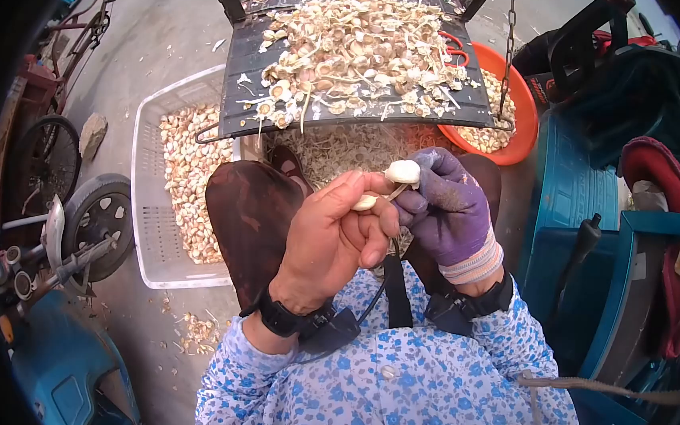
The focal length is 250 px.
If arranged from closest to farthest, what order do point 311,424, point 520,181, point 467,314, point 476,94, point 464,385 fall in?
point 311,424 → point 464,385 → point 467,314 → point 476,94 → point 520,181

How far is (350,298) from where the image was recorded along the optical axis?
344 millimetres

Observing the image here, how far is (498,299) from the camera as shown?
0.20 m

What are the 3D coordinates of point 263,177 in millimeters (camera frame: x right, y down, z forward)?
(-118, -55, 364)

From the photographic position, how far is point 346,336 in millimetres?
209

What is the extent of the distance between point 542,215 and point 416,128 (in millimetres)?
514

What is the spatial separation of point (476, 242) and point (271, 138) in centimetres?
74.4

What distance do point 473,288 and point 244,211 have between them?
0.996 feet

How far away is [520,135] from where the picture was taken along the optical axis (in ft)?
2.43

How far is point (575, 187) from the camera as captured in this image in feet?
1.84

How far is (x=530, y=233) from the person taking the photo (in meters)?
0.56

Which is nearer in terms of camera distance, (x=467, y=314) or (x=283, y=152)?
(x=467, y=314)

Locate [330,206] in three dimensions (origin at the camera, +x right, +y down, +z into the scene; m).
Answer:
(-0.007, -0.005, 0.193)

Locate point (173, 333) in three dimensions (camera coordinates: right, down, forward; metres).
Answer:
(-0.746, 0.507, 0.795)

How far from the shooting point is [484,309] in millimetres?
212

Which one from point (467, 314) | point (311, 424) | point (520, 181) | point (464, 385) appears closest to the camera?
point (311, 424)

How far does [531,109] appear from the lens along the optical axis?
27.58 inches

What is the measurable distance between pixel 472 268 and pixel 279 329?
0.19m

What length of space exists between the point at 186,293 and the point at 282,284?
0.86 m

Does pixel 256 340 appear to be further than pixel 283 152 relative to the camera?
No

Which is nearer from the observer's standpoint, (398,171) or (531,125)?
(398,171)

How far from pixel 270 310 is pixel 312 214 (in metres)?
0.10

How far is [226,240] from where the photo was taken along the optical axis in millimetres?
334
